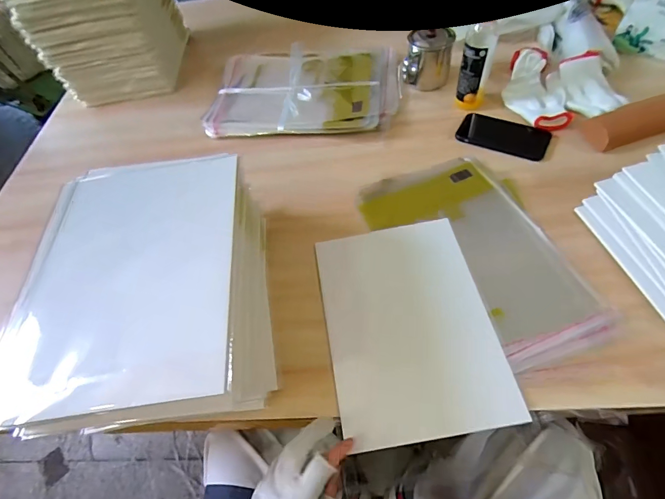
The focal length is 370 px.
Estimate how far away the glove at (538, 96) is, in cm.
70.7
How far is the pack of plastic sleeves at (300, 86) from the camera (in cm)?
77.9
